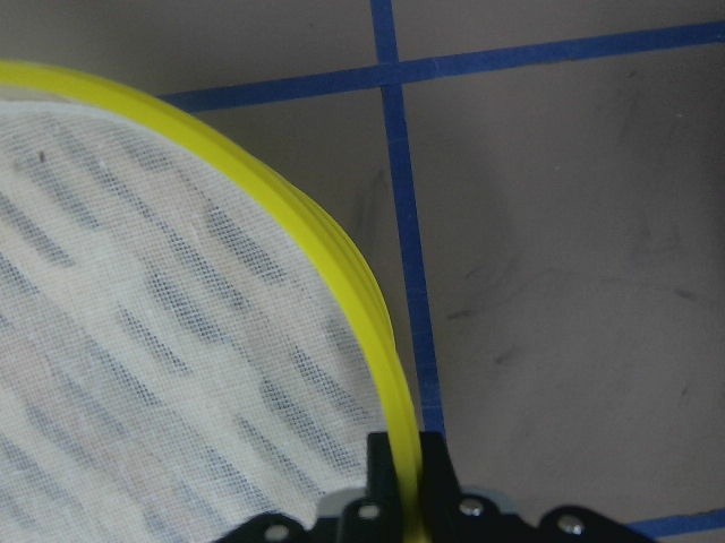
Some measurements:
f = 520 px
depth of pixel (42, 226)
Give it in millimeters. about 159 millimeters
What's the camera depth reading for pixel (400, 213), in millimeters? about 251 millimeters
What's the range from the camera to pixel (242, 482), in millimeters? about 165 millimeters
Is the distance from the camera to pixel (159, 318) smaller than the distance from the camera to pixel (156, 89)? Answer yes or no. yes
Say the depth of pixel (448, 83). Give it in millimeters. about 250 millimeters
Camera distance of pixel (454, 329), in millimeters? about 254 millimeters
